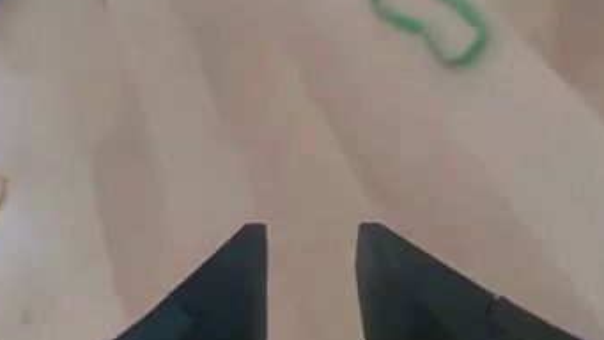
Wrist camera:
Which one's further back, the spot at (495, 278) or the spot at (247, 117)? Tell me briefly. My answer is the spot at (247, 117).
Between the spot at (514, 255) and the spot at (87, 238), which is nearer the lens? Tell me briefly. The spot at (514, 255) is nearer the lens.
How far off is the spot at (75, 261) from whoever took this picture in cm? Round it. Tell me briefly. Estimated at 32 centimeters.
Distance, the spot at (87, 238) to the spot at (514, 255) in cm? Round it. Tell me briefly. About 23 centimeters, straight-line.
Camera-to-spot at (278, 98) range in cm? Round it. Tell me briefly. Maybe 30 centimeters.
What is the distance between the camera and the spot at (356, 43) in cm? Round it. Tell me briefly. Around 30 centimeters.
